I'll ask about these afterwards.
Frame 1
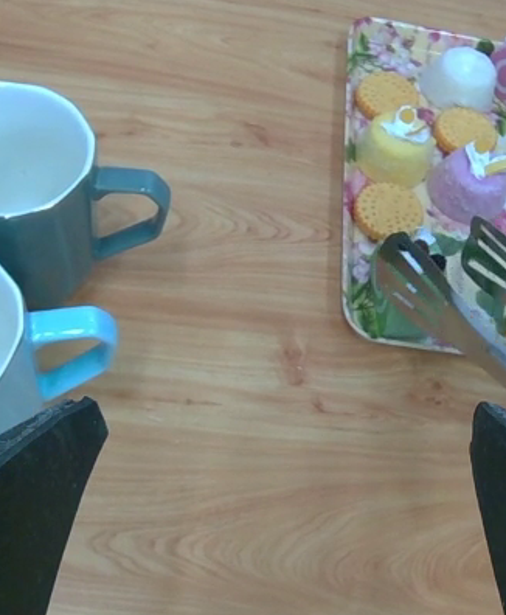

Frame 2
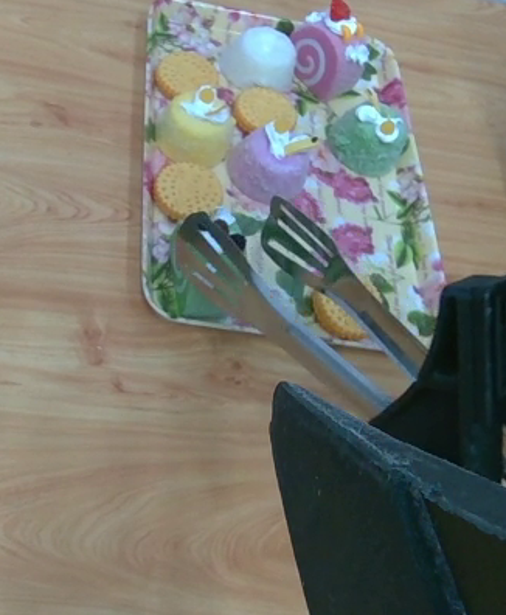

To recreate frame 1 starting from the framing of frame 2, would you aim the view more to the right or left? left
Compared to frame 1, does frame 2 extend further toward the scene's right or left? right
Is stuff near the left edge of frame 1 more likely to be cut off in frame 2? yes
